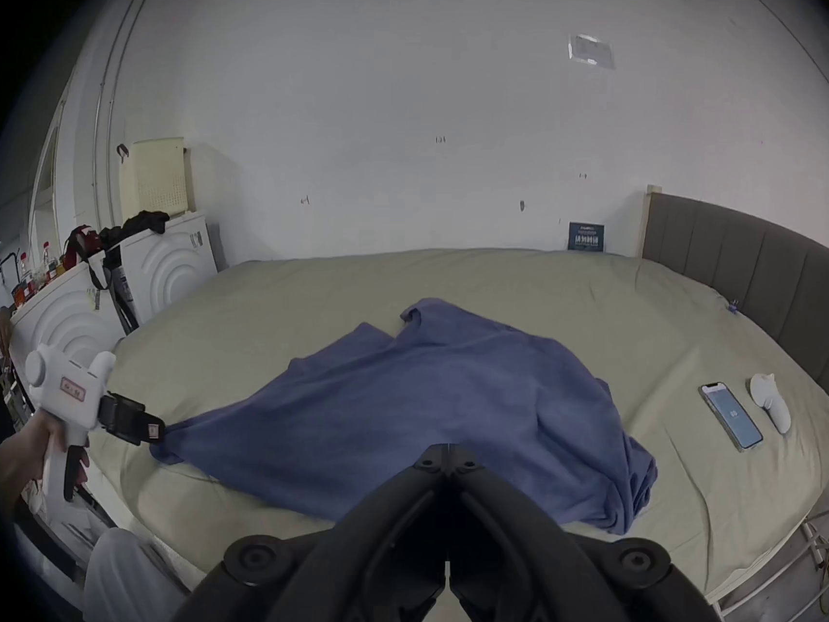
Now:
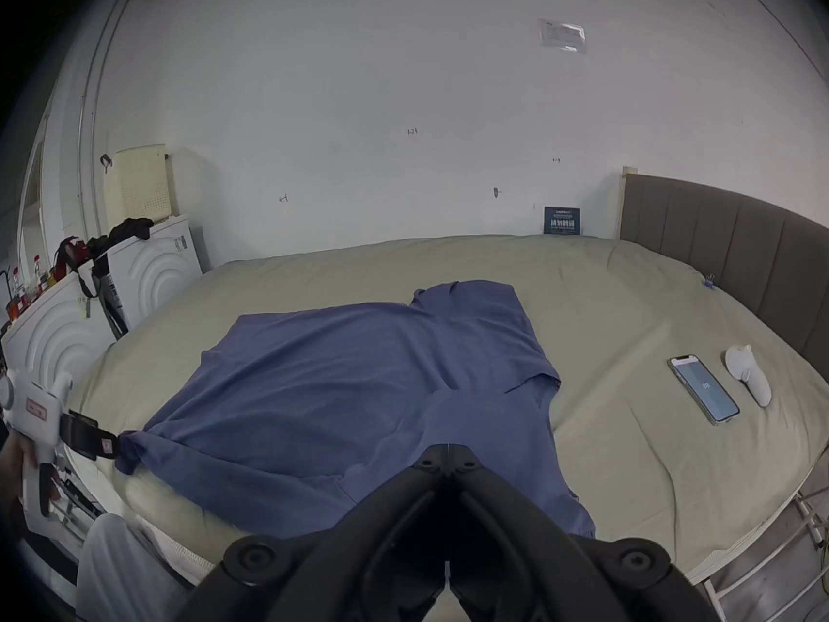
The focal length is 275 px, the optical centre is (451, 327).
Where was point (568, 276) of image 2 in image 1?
[599, 296]
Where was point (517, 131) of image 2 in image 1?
[546, 145]
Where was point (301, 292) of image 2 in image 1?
[324, 298]
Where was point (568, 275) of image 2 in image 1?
[598, 295]
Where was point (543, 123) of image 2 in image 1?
[572, 138]
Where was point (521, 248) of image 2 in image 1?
[548, 265]
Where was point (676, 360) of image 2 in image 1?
[706, 388]
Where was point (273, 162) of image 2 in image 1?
[296, 161]
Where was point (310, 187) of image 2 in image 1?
[333, 190]
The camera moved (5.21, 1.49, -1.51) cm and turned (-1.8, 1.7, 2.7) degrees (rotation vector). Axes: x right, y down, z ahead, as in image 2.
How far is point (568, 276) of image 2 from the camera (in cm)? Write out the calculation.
Match in image 1: (599, 296)
Lens distortion: too large to triangulate
Estimated depth ≈ 64.0 cm
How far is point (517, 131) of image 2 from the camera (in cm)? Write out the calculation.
Match in image 1: (546, 145)
Lens distortion: too large to triangulate
Estimated depth ≈ 93.1 cm
